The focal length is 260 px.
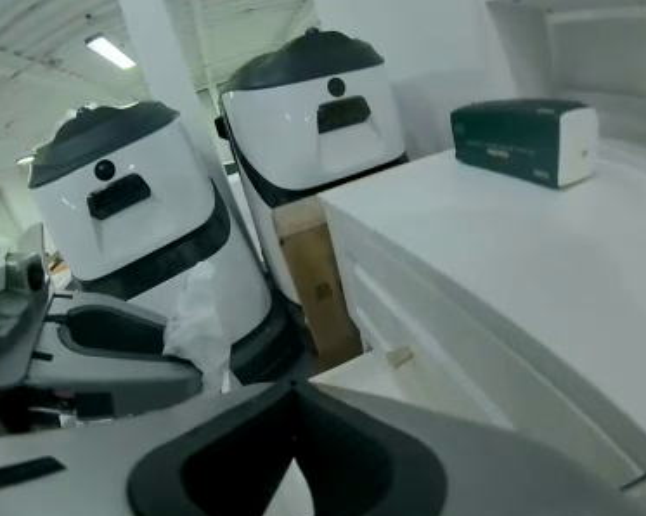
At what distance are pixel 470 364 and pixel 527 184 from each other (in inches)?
8.13

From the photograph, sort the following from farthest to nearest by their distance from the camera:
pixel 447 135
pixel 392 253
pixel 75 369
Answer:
pixel 447 135 → pixel 392 253 → pixel 75 369

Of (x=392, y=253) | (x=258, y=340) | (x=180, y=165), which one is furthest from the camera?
(x=258, y=340)

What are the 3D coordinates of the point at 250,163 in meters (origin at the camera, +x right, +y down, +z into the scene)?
(-0.232, -0.308, 0.799)

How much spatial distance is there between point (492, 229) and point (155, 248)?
768 mm

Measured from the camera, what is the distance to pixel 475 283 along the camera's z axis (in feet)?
0.51

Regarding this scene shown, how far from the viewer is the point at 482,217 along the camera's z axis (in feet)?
0.71

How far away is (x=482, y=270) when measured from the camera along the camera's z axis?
0.16 meters

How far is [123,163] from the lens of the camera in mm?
553

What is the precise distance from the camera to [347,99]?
0.69m

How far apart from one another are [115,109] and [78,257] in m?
0.42

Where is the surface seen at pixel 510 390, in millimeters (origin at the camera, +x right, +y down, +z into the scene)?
(115, 79, 134)

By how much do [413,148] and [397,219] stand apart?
0.95m

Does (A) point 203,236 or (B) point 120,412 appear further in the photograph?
(A) point 203,236

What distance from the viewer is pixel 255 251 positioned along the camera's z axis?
106.3 cm

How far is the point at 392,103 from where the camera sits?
0.78 meters

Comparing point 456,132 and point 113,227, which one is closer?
point 456,132

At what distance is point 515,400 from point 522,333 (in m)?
0.05

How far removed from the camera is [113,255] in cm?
60.0

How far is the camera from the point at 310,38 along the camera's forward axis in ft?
1.99

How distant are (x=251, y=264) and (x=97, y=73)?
4158 millimetres

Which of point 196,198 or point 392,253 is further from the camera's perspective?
point 196,198

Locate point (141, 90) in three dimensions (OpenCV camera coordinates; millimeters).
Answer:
(-3328, -3166, 3724)
